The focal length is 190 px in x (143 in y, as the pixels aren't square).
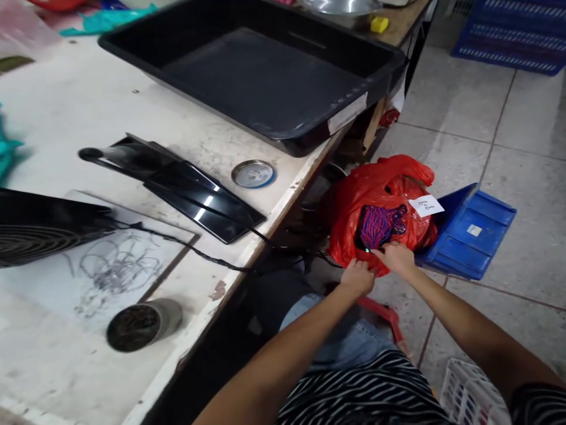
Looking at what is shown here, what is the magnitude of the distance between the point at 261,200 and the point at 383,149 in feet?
3.41

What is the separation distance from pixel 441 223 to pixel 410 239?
0.15 m

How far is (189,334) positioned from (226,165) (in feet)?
1.07

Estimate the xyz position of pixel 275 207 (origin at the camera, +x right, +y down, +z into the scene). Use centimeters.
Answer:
(-0.9, -1.0, 32.0)

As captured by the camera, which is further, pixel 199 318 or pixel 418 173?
pixel 418 173

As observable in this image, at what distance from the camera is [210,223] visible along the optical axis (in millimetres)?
333

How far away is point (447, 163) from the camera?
0.85 meters

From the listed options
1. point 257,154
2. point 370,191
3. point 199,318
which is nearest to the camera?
point 199,318

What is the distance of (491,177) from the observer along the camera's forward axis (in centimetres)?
74.8

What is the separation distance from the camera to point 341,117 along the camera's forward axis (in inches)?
11.70

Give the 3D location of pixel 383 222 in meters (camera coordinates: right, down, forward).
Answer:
(0.267, 0.039, 0.460)

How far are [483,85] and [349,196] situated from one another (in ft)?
5.19

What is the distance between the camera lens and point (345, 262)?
1.493 ft

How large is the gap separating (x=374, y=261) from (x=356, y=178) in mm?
308

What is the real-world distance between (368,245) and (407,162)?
12.97 inches

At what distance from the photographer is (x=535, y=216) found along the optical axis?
0.62 m

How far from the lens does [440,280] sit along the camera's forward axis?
709 mm

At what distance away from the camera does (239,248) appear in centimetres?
31.8

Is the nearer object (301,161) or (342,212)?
(301,161)

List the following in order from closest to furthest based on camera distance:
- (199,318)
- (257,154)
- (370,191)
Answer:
(199,318) → (257,154) → (370,191)

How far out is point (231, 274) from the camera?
30.7 cm

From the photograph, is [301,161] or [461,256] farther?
[461,256]

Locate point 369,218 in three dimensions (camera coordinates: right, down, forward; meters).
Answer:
(0.232, 0.024, 0.475)
